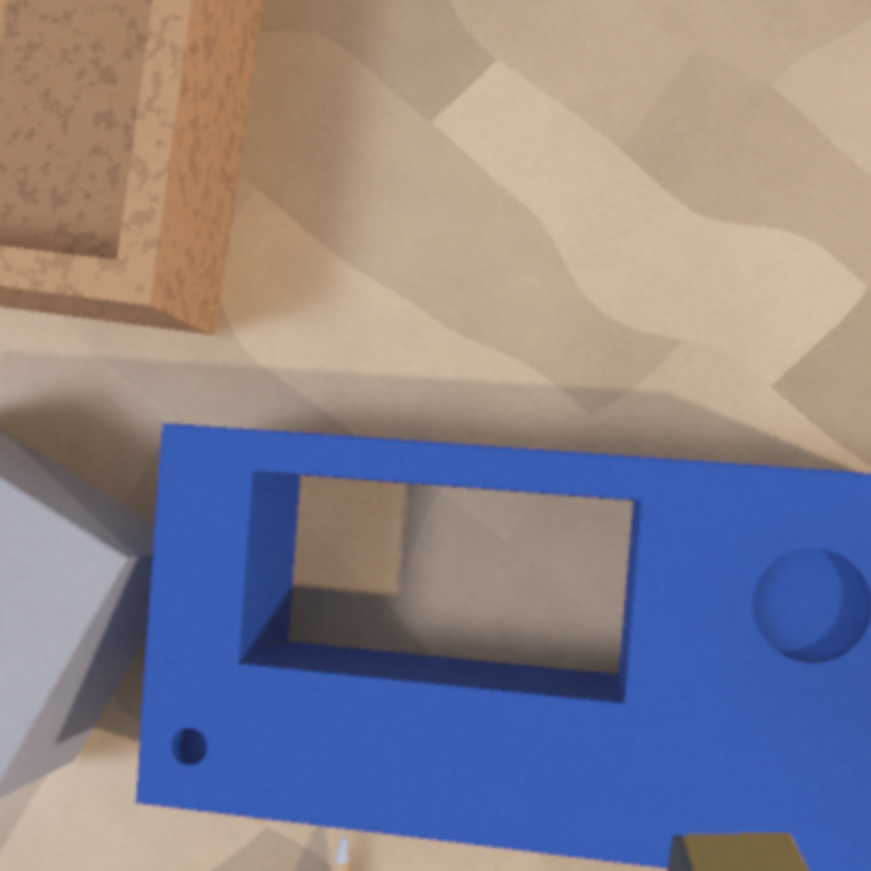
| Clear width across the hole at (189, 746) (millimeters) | 7 millimeters |
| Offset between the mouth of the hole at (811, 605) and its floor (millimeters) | 4 millimeters |
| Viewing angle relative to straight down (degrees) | 8° |
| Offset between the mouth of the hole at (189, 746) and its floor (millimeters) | 6 millimeters |
